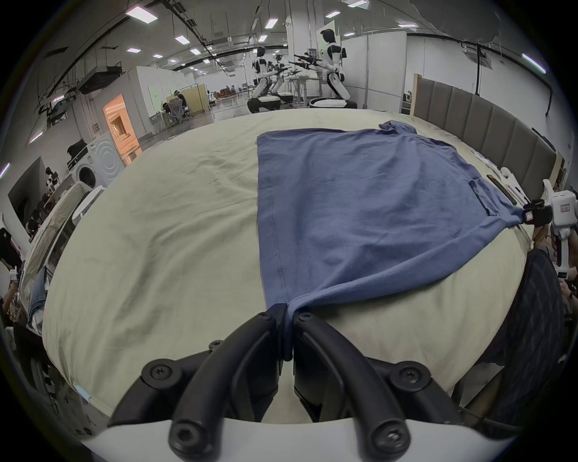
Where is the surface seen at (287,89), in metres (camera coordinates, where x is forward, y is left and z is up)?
(3.937, 0.065, 4.240)

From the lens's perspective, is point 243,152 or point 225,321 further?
point 243,152

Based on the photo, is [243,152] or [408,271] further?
[243,152]

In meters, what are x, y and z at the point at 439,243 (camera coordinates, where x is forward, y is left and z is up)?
(0.152, -0.178, -0.014)

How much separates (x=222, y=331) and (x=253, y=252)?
88mm

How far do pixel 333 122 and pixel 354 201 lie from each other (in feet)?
1.68

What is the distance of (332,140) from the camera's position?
0.37 metres

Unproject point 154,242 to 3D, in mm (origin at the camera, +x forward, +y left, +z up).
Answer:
(203, 200, -16)

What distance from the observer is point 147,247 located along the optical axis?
197mm

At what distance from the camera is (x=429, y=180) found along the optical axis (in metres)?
0.24

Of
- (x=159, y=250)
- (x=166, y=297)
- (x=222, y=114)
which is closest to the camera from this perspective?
(x=166, y=297)

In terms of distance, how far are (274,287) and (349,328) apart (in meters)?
0.07

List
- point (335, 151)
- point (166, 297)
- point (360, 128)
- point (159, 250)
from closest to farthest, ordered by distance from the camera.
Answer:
point (166, 297) < point (159, 250) < point (335, 151) < point (360, 128)

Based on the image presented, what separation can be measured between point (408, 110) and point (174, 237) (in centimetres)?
459.7

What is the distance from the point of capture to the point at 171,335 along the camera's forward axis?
12.1 centimetres

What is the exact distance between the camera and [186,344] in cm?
11.7

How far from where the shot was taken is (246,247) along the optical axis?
186 millimetres

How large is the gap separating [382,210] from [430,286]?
4.20 inches

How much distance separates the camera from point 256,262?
0.17 m

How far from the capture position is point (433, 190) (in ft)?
0.72

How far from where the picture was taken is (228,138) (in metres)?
0.48

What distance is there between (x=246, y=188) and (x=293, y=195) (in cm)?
8.6

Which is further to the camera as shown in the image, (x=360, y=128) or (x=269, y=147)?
(x=360, y=128)
